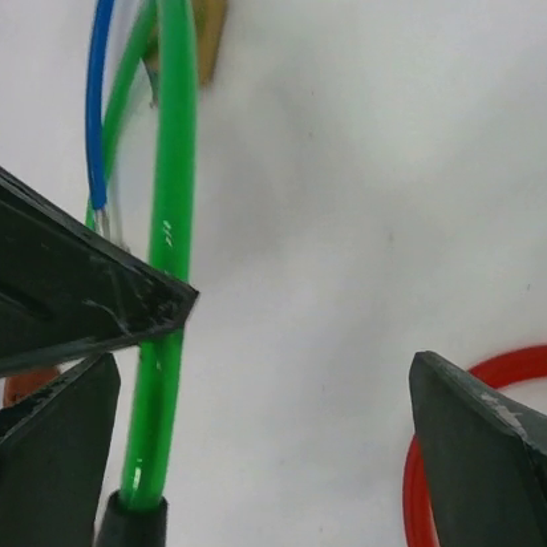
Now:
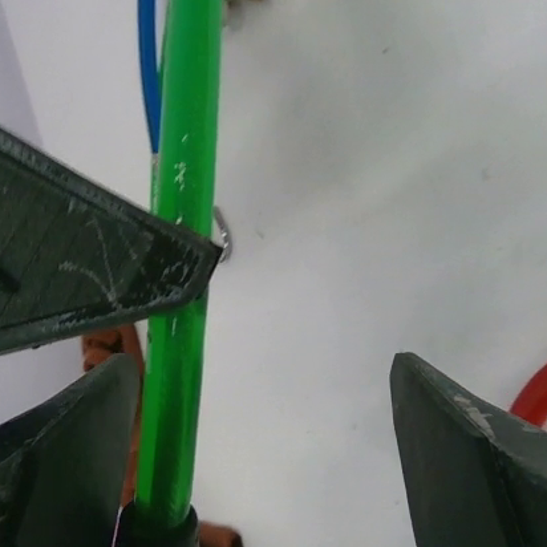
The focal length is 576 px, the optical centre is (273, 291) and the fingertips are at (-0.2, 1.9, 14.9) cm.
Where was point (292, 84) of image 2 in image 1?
[231, 163]
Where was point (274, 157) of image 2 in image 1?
[213, 223]
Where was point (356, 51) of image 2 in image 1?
[286, 136]
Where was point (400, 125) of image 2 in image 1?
[322, 199]
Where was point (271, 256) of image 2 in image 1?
[212, 311]
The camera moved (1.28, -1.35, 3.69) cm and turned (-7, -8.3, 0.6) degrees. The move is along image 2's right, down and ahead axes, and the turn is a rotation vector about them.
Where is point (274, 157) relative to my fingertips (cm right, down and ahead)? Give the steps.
Match in image 1: (213, 223)
Lens distortion: small
Corrected for the turn = (213, 223) rotated by (7, 8.3, -0.6) degrees = (295, 151)
Parallax in x = 295 - 274 = 21 px
Pixels from centre = 295 - 273 = 22 px
Depth = (focal length · move right - pixels from centre · move ahead) / parallax = (576 · 1.28 - 22 · 3.69) / 21 = (737.28 - 81.18) / 21 = 656.1 / 21 = 31.2 cm
Right of the camera = (x - centre x) · depth / focal length = (274 - 273) · 31.2 / 576 = 0.1 cm
Down from the camera = (y - centre y) · depth / focal length = (157 - 291) · 31.2 / 576 = -7.3 cm
Offset = (right, down, depth) - fingertips = (0.1, -7.3, 31.2) - (-0.2, 1.9, 14.9) = (0.3, -9.2, 16.3) cm
If I closed now, would that point be between the fingertips? no
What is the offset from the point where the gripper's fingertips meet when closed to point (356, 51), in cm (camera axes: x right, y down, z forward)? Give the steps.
Match in image 1: (286, 136)
Lens distortion: small
Corrected for the turn = (286, 136) rotated by (7, 8.3, -0.6) degrees = (371, 54)
Parallax in x = 371 - 356 = 15 px
Pixels from centre = 371 - 273 = 98 px
Depth = (focal length · move right - pixels from centre · move ahead) / parallax = (576 · 1.28 - 98 · 3.69) / 15 = (737.28 - 361.62) / 15 = 375.66 / 15 = 25.0 cm
Right of the camera = (x - centre x) · depth / focal length = (356 - 273) · 25.0 / 576 = 3.6 cm
Down from the camera = (y - centre y) · depth / focal length = (51 - 291) · 25.0 / 576 = -10.4 cm
Offset = (right, down, depth) - fingertips = (3.6, -10.4, 25.0) - (-0.2, 1.9, 14.9) = (3.8, -12.3, 10.1) cm
If I closed now, would that point be between the fingertips? no
